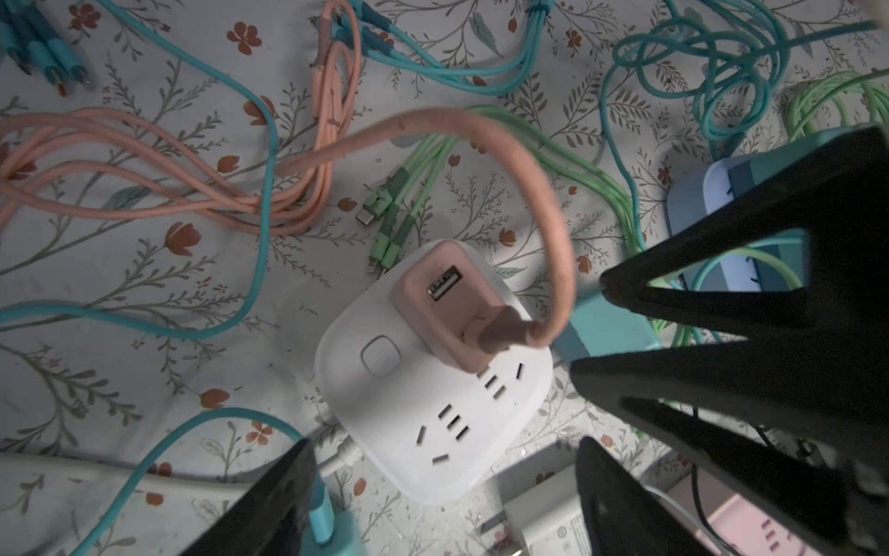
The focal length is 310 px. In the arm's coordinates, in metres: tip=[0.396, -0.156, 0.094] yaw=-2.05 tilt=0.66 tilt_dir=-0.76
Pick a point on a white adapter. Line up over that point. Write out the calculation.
White adapter: pixel (433, 421)
Spot straight below the gripper: (419, 416)
Offset right in the picture ≈ 0.007 m
Offset up in the picture ≈ -0.003 m
Picture right, in the arm's axes = (cos(yaw), sin(yaw)) = (cos(-2.05), sin(-2.05)) = (-0.461, -0.887)
Picture up, in the arm's axes = (-sin(yaw), cos(yaw)) = (0.887, -0.461)
Move = offset right * picture right + offset up * picture up = 0.007 * (-0.461, -0.887) + (-0.003) * (0.887, -0.461) = (-0.006, -0.005) m
Target = tip + move = (0.396, -0.156) + (-0.006, -0.005) = (0.390, -0.161) m
Distance to move = sqrt((-0.006)^2 + (-0.005)^2) = 0.008 m
Lined up already (within 0.02 m)? 0.008 < 0.02, so yes
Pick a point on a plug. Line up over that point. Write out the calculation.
Plug: pixel (442, 296)
Spot straight below the gripper: (419, 416)
Offset right in the picture ≈ 0.001 m
Offset up in the picture ≈ 0.046 m
Picture right, in the arm's axes = (cos(yaw), sin(yaw)) = (cos(-2.05), sin(-2.05)) = (-0.461, -0.887)
Picture up, in the arm's axes = (-sin(yaw), cos(yaw)) = (0.887, -0.461)
Move = offset right * picture right + offset up * picture up = 0.001 * (-0.461, -0.887) + 0.046 * (0.887, -0.461) = (0.040, -0.022) m
Target = tip + move = (0.396, -0.156) + (0.040, -0.022) = (0.436, -0.178) m
Distance to move = sqrt(0.040^2 + (-0.022)^2) = 0.046 m
Lined up already (within 0.02 m)? 0.046 >= 0.02, so no
